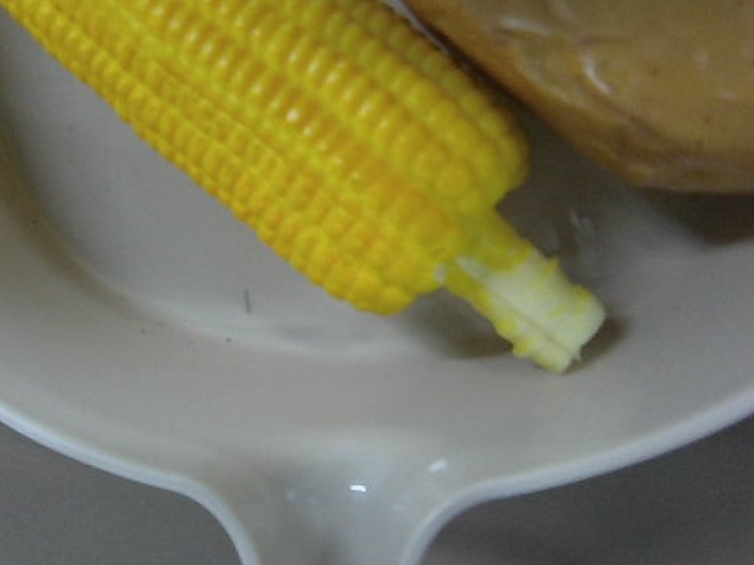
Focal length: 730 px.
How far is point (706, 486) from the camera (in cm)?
16.5
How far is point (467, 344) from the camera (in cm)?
17.2
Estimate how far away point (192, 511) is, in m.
0.198
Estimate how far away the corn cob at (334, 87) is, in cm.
14.0
